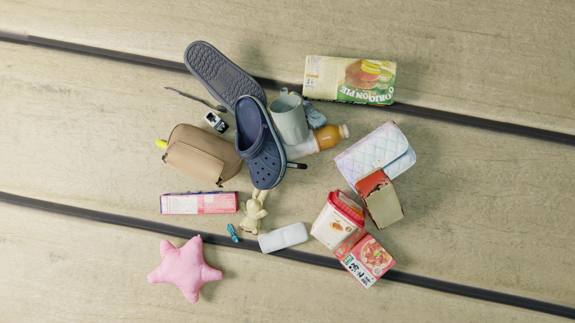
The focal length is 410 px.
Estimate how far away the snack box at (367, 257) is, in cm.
111.7
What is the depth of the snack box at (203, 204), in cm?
112.9
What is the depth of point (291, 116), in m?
1.02
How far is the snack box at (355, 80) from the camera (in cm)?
109.9
